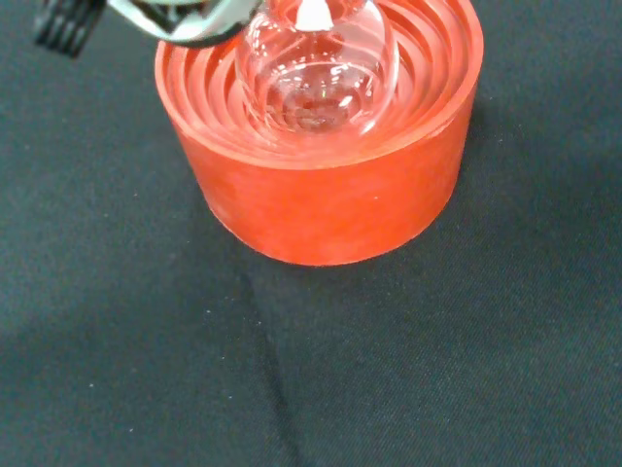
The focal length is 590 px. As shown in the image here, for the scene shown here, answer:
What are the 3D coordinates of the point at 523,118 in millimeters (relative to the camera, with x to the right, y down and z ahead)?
(76, -42, 217)

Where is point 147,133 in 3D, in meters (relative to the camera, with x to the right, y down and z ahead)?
(-0.064, -0.038, 0.228)

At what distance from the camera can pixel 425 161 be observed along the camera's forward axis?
16.2cm

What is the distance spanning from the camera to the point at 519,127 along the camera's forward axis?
21.5 cm

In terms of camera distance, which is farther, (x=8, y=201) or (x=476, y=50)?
(x=8, y=201)

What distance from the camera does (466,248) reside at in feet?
0.621

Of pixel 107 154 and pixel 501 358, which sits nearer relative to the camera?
pixel 501 358

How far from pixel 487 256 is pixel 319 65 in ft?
0.258

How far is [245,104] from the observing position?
181 millimetres

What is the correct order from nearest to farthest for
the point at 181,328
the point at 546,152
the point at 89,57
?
1. the point at 181,328
2. the point at 546,152
3. the point at 89,57

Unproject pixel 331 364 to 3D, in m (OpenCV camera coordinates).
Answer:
(0.005, 0.038, 0.172)

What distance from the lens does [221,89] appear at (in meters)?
0.185

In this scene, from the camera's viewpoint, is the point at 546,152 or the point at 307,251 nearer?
the point at 307,251

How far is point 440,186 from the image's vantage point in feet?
0.598

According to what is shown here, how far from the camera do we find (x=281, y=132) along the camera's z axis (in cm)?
17.7

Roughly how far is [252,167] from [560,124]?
123 millimetres

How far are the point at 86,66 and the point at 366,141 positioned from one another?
0.143m

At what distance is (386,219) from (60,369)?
10.6 cm

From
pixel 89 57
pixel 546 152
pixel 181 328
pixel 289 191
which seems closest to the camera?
pixel 289 191

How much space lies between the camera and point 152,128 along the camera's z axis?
22.9cm

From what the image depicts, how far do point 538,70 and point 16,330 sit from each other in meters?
0.206

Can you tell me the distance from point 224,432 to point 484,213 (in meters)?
0.106

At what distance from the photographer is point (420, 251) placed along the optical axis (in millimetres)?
190
